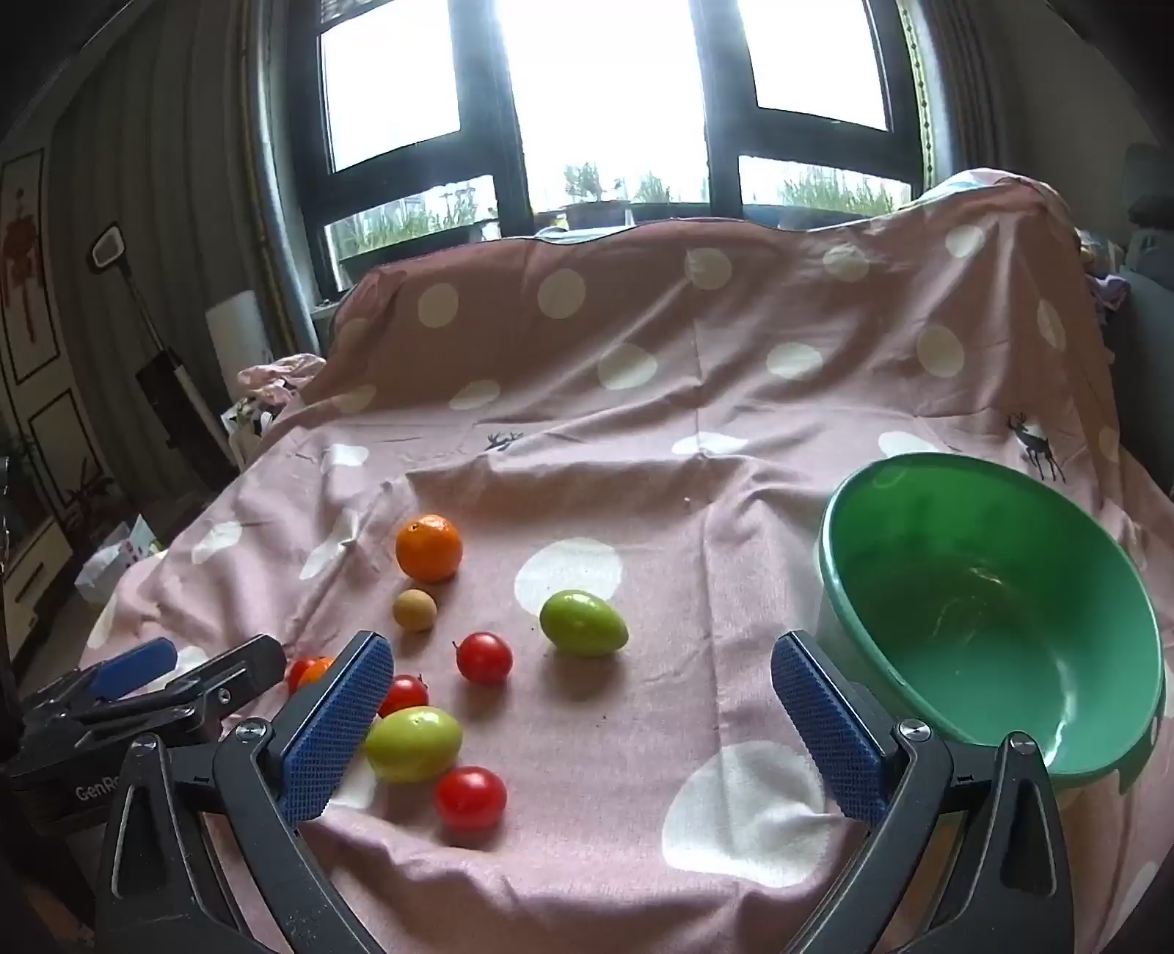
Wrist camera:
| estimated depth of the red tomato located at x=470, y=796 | 15 centimeters |
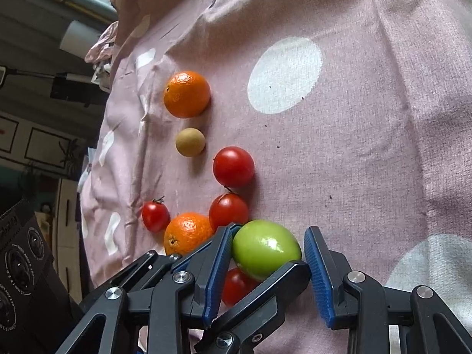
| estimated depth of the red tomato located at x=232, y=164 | 15 centimeters |
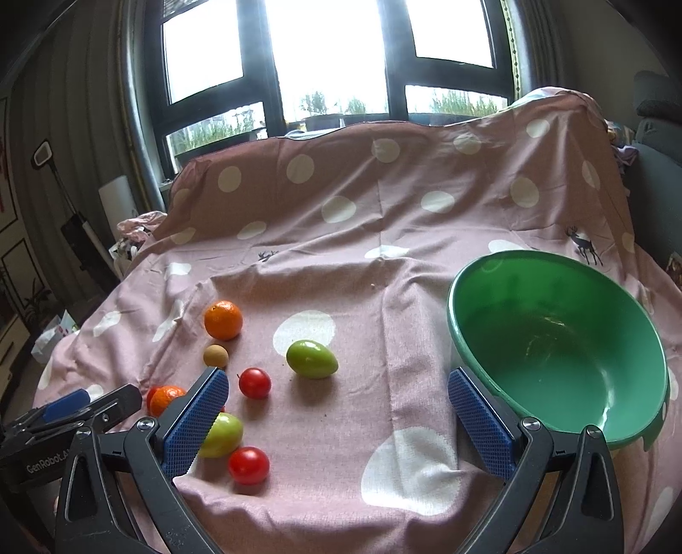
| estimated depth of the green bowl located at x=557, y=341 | 20 centimeters |
